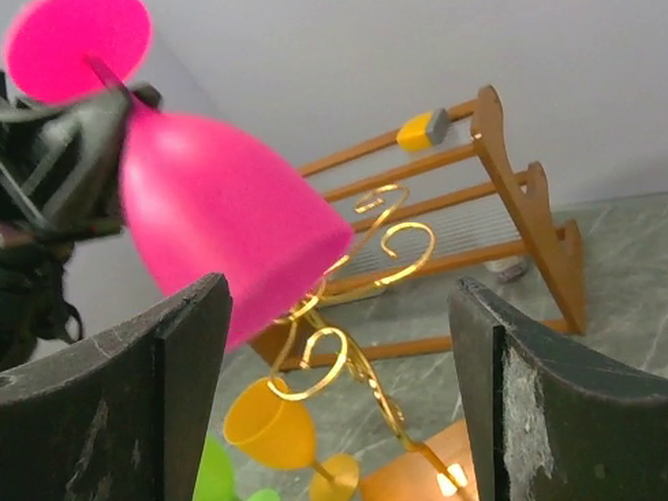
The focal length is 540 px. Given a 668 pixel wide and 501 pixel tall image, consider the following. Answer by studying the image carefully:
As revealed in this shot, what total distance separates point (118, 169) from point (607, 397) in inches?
10.24

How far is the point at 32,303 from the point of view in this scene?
13.90 inches

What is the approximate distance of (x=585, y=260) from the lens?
2.344 ft

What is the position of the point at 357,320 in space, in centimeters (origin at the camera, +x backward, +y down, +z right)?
(-90.3, 11.5, 4.0)

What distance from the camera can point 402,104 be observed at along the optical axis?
85.5 centimetres

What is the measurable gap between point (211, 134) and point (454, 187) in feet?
2.146

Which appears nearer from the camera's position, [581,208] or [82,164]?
[82,164]

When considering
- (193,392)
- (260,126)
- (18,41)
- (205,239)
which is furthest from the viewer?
(260,126)

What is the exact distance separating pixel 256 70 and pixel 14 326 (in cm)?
70.4

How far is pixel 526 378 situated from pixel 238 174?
161 millimetres

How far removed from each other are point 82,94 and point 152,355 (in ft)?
0.737

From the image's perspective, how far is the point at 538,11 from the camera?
640 mm

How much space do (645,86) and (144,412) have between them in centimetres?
73.3

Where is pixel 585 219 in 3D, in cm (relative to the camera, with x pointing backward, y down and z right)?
(-76.8, -4.6, 36.9)

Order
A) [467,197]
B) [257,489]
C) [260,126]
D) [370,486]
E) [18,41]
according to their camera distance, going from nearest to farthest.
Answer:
[18,41] → [370,486] → [467,197] → [257,489] → [260,126]

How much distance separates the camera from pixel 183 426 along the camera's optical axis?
0.378 feet

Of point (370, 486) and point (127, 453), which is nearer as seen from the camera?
point (127, 453)

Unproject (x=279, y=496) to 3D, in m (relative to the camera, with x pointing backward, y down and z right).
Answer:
(-0.723, 0.321, -0.071)

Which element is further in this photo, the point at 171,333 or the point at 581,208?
the point at 581,208

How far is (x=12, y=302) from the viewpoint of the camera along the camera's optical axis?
0.344 m

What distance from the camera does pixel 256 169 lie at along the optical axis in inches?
8.77

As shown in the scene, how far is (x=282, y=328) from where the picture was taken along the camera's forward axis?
0.906 m

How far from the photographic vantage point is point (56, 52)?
0.863 ft
